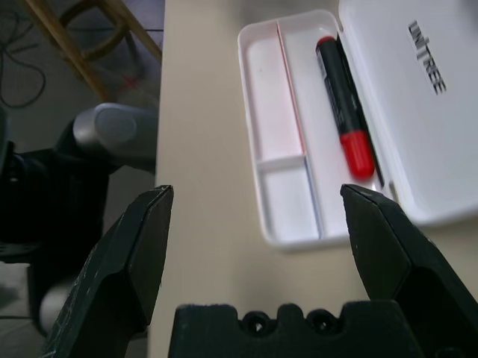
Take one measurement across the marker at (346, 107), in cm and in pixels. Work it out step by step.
Actual span ≈ 1.9 cm
Edges: (333, 111), (359, 104)
Span in the image = √((359 - 333)² + (111 - 104)²) = 27 px
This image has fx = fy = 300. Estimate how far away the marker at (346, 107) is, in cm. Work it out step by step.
Distance = focal length × actual span / span in the image = 300 × 1.9 / 27 = 21.1 cm
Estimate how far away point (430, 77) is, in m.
0.171
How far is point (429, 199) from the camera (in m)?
0.166
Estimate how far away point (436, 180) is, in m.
0.163
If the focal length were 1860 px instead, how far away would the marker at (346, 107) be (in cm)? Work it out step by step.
Distance = focal length × actual span / span in the image = 1860 × 1.9 / 27 = 130.9 cm
